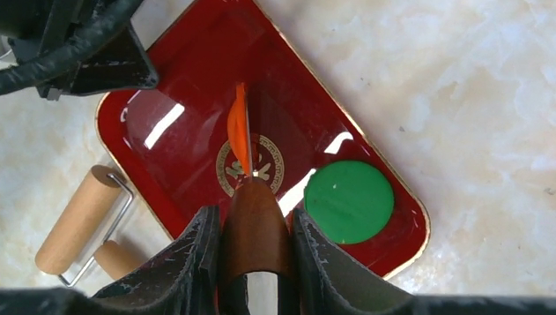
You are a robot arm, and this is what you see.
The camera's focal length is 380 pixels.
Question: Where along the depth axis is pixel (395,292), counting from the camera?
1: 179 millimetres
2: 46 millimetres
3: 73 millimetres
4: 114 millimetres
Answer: 3: 73 millimetres

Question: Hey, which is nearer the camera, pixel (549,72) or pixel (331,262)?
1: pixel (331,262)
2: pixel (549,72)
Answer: 1: pixel (331,262)

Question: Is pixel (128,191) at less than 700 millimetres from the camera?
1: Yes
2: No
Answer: 1: Yes

